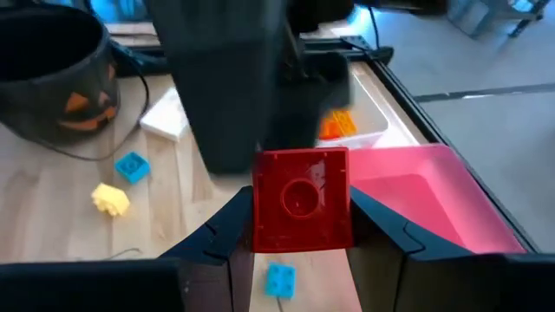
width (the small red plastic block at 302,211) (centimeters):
3
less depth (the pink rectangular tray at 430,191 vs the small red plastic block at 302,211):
small red plastic block
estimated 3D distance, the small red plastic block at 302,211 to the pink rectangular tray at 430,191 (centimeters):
45
